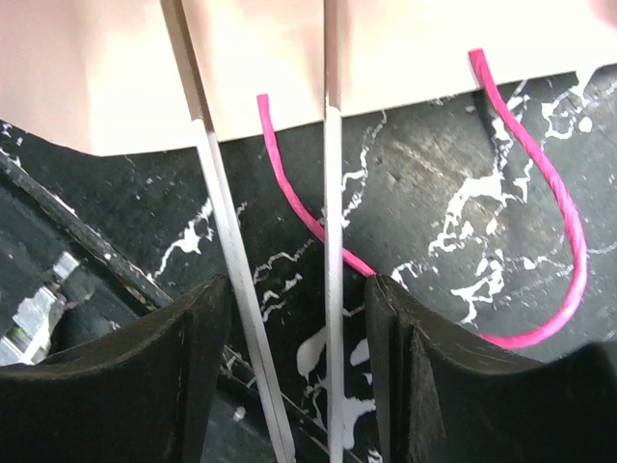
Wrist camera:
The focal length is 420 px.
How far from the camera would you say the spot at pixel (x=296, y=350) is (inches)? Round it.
6 inches
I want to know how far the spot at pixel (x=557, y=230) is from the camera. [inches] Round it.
6 inches
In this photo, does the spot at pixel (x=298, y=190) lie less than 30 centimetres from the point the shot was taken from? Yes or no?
yes
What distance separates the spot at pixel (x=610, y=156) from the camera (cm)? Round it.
14 centimetres
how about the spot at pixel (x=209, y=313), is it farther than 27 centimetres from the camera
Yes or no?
no
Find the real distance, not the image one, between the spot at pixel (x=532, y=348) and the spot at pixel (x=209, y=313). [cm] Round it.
11 centimetres
